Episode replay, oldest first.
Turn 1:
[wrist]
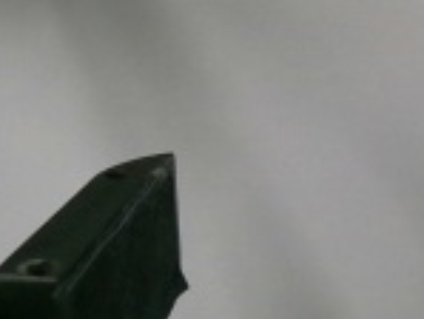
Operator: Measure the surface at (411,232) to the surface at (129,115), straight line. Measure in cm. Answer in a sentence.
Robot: The direct distance between the surface at (411,232) and the surface at (129,115) works out to 10.4 centimeters.
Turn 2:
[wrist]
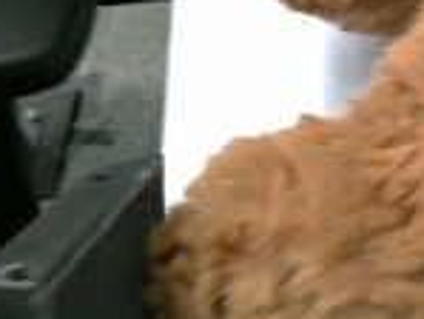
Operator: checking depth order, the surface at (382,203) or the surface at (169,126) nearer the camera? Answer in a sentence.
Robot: Between the surface at (169,126) and the surface at (382,203), the nearer to the camera turns out to be the surface at (382,203).
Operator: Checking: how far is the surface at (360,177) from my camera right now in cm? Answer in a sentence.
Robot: The camera's distance to the surface at (360,177) comes out to 8.0 centimeters.
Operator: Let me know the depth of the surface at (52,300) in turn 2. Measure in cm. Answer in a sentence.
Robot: Relative to the camera, the surface at (52,300) in turn 2 sits at a depth of 7.0 centimeters.
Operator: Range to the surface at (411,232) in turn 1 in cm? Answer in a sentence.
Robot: By my estimate, the surface at (411,232) in turn 1 is 15.0 centimeters from the camera.
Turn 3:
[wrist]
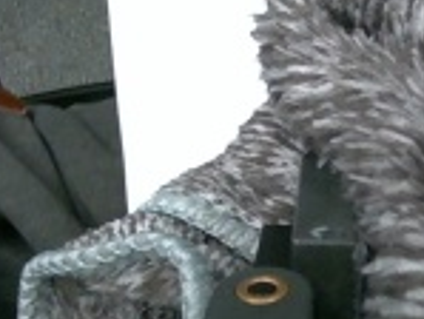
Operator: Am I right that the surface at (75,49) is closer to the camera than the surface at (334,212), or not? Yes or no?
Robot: no
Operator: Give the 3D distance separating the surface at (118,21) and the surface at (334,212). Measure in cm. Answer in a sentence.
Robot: The 3D distance between the surface at (118,21) and the surface at (334,212) comes to 18.6 centimeters.
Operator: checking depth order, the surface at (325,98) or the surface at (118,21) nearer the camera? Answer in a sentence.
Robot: Comparing the surface at (325,98) with the surface at (118,21), the nearer to the camera is the surface at (325,98).
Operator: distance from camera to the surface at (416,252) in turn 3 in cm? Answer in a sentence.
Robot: The scene depth at the surface at (416,252) in turn 3 is 7.3 centimeters.
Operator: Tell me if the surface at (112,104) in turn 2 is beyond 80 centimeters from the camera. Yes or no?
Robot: yes
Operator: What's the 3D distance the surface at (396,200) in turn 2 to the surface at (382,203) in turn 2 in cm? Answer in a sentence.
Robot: The actual distance between the surface at (396,200) in turn 2 and the surface at (382,203) in turn 2 is close to 0.2 centimeters.
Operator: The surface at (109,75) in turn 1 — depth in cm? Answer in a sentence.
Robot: From the lens, the surface at (109,75) in turn 1 is about 23.0 centimeters away.
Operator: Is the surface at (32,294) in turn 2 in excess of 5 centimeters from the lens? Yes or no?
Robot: yes
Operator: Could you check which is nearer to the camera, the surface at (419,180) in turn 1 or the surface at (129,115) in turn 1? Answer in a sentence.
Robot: Of the surface at (419,180) in turn 1 and the surface at (129,115) in turn 1, the lower depth value goes to the surface at (419,180) in turn 1.
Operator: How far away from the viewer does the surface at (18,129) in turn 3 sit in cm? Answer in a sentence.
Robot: Measured from the camera, the surface at (18,129) in turn 3 is 35.7 centimeters away.
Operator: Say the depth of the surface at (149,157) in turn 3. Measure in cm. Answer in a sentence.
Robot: In camera coordinates, the surface at (149,157) in turn 3 has a depth of 21.6 centimeters.
